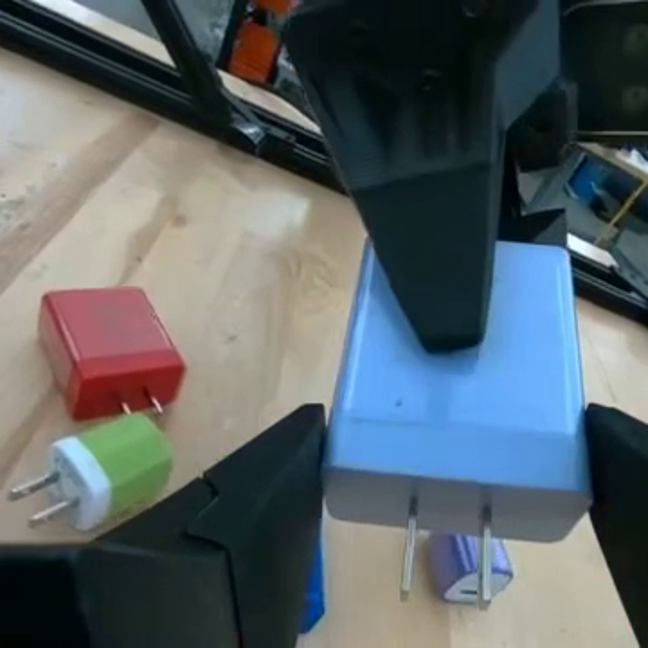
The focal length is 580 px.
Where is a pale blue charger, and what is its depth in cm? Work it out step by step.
Location: (463, 386)
Endpoints: (329, 424), (581, 420)
Apparent span = √((581 - 329)² + (424 - 420)²) = 252 px
Physical span ≈ 4.3 cm
Distance = focal length · physical span / apparent span = 580 · 4.3 / 252 = 9.9 cm
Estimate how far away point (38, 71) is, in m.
0.464
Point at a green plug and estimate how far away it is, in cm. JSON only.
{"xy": [112, 465], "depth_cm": 20.8}
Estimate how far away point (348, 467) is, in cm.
9.4
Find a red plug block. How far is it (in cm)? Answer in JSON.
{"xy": [107, 351], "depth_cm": 24.7}
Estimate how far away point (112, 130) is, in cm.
44.7
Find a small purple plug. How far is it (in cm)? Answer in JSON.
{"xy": [459, 566], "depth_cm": 25.2}
